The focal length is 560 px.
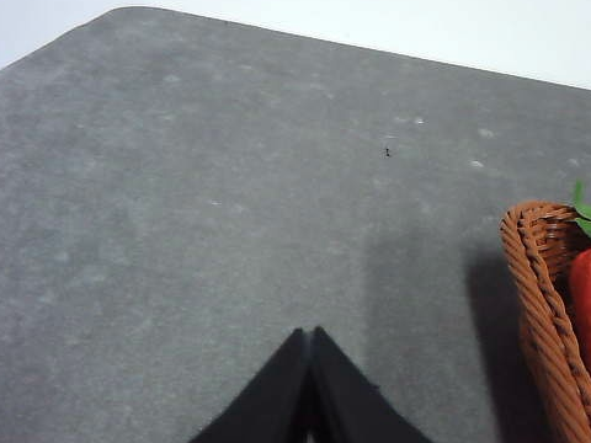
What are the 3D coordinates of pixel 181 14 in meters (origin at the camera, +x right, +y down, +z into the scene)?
(-0.150, -0.274, 0.740)

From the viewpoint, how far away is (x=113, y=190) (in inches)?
14.90

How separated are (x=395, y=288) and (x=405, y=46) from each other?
47.0cm

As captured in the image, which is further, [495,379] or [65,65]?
[65,65]

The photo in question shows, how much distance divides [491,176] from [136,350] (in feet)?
1.084

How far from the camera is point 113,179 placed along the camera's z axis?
0.390 meters

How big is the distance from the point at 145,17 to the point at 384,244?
0.501m

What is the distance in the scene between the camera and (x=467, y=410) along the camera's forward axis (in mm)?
268

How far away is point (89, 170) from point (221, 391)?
208 mm

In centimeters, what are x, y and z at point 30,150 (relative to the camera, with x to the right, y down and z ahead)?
(-18.7, -5.0, 40.4)

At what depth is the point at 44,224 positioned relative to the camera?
0.340 meters

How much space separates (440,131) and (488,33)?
0.234 m

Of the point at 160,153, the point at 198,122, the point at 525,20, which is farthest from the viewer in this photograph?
the point at 525,20

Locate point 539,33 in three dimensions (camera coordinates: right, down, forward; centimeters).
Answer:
(30.3, -23.3, 68.0)

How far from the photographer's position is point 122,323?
0.934 feet

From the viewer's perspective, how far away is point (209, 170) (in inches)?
16.45

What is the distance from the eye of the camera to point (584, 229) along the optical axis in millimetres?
287

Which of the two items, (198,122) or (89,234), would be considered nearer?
(89,234)

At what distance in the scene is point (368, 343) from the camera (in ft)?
0.967

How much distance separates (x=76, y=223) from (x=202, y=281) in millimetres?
90

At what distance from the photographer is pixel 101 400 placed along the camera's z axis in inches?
9.73

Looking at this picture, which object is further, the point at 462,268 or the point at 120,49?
the point at 120,49

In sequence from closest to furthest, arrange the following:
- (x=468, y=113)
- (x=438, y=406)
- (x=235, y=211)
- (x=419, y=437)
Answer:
1. (x=419, y=437)
2. (x=438, y=406)
3. (x=235, y=211)
4. (x=468, y=113)
